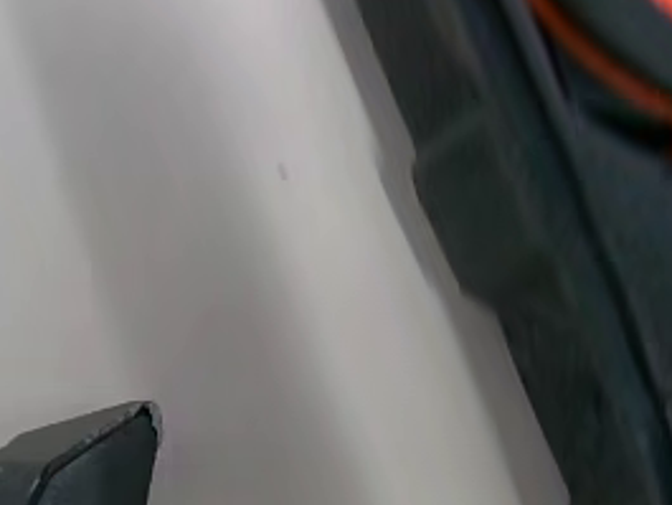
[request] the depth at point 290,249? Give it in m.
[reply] 0.118 m
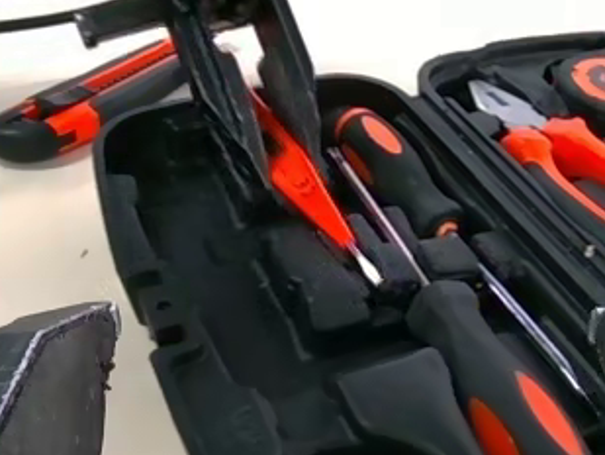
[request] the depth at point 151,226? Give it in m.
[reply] 0.296 m
